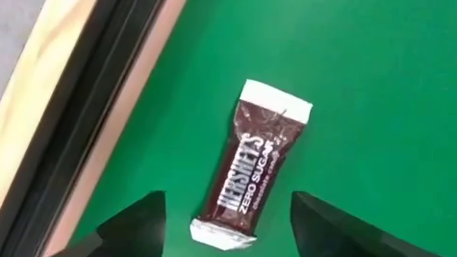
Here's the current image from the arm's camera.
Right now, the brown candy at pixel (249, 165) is 3.1 centimetres from the gripper tips.
